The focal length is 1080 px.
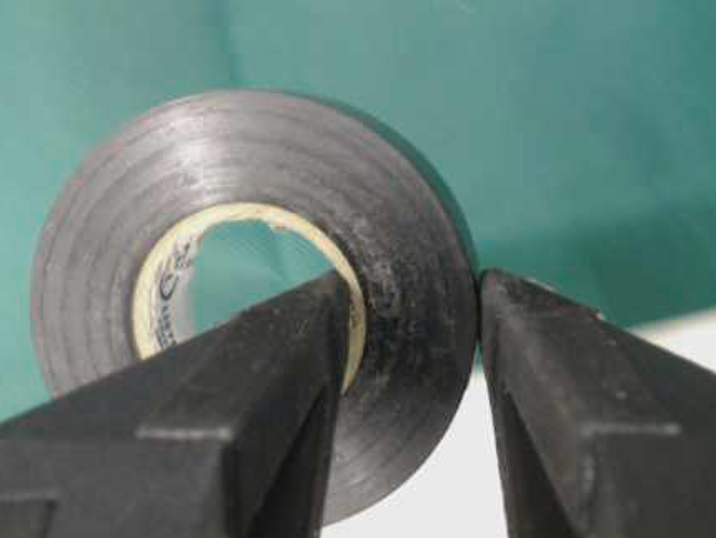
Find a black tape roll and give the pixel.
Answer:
(258, 292)

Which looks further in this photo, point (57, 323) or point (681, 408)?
point (57, 323)

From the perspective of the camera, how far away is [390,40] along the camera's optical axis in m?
0.272

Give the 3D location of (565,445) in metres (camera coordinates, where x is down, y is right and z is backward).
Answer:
(0.015, 0.017, -0.090)

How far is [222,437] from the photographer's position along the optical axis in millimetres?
89

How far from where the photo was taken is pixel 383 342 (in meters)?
0.153

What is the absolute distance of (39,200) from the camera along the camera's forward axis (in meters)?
0.271

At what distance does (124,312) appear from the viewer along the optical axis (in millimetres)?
153

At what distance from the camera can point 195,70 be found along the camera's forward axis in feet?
0.932

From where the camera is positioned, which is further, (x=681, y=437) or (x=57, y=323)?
(x=57, y=323)

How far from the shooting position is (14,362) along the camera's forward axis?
0.261m

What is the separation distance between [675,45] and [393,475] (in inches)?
6.67

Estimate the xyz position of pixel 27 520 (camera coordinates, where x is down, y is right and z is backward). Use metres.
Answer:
(0.018, -0.024, -0.080)

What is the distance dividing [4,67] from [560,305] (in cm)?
19.8

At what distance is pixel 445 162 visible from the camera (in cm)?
26.7

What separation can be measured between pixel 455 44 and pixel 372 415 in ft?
0.474

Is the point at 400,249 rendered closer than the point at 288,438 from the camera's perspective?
No
